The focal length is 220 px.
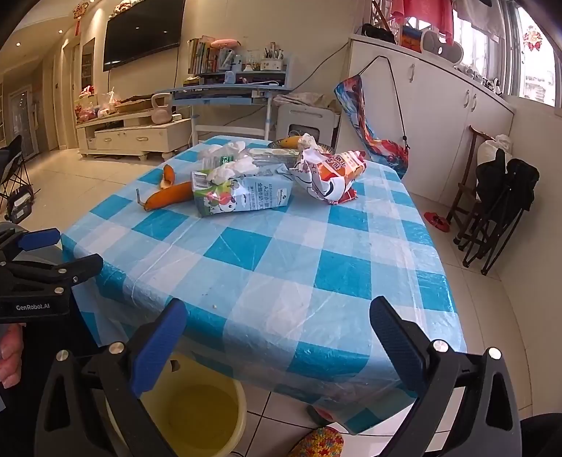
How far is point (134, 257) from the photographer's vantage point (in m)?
0.183

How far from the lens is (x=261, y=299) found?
16.9cm

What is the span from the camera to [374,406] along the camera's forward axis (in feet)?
0.504

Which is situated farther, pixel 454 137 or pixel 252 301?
pixel 454 137

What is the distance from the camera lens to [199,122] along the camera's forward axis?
1552mm

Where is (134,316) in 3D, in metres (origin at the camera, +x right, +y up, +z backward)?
(-0.152, -0.089, -0.184)

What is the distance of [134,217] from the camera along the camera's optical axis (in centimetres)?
23.6

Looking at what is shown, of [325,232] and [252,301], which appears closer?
[252,301]

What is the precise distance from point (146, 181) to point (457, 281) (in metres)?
1.149

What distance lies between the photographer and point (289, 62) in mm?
1114

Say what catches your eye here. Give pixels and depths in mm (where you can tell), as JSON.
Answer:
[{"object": "yellow bucket", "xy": [194, 424]}, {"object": "crumpled snack wrapper", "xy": [332, 176], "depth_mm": 272}, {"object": "blue-checked table", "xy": [270, 278], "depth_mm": 188}, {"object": "milk carton", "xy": [241, 196], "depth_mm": 252}, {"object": "crocheted slipper", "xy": [318, 449]}]

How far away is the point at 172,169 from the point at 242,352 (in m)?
0.298

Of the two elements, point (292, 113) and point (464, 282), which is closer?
point (464, 282)

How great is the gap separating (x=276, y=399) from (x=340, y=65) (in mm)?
1635

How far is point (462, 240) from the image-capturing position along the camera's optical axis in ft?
3.248

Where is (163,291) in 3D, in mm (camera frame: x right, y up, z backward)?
(-96, -50, -160)

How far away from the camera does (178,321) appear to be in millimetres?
93

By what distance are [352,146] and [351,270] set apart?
1173 mm
